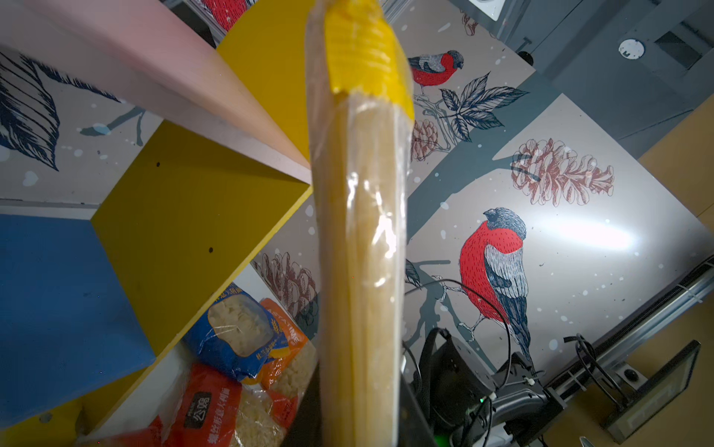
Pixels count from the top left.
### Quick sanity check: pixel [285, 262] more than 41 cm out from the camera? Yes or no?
yes

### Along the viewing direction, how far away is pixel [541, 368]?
66.8 cm

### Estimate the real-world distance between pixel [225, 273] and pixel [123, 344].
13.1 cm

